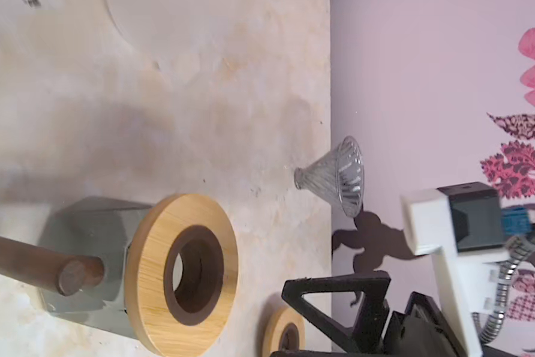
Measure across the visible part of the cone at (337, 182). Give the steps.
Actual size ≈ 9.5 cm
Endpoints: (321, 157), (357, 213)
Apparent size = sqrt((357 - 321)^2 + (213 - 157)^2) = 67 px
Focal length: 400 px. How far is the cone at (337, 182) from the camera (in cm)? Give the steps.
Distance = focal length * actual size / apparent size = 400 * 9.5 / 67 = 56.7 cm
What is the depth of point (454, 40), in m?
0.689
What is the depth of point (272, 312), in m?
0.560
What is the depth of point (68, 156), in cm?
31.1
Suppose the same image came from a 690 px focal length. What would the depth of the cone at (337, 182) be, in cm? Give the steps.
Distance = focal length * actual size / apparent size = 690 * 9.5 / 67 = 97.8 cm
